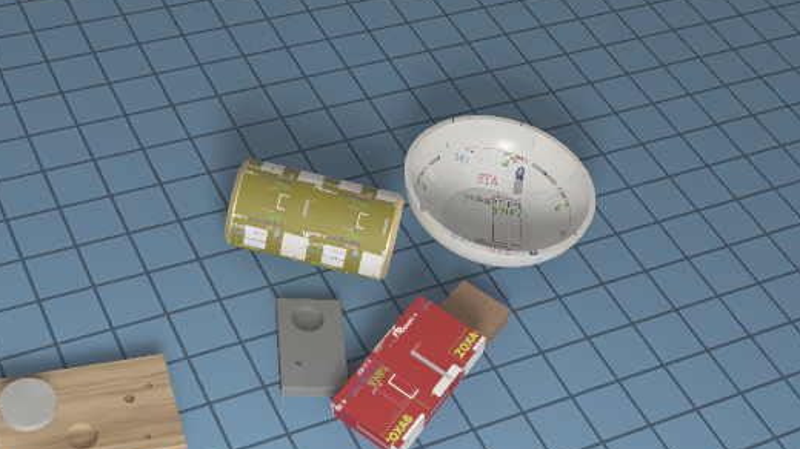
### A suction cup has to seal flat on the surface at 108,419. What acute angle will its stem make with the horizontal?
90 degrees

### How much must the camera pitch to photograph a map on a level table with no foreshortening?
44 degrees

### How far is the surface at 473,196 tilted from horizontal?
1 degree

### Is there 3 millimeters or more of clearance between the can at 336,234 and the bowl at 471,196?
yes

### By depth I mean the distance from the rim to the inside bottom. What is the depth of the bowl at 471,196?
44 millimeters

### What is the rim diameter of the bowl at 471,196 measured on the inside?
139 millimeters

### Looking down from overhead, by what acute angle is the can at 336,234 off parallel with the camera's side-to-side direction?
9 degrees

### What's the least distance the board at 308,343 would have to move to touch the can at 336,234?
22 millimeters

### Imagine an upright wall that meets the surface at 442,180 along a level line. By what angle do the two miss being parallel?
51 degrees

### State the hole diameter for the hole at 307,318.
23 millimeters

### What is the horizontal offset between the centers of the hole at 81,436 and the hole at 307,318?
185 millimeters

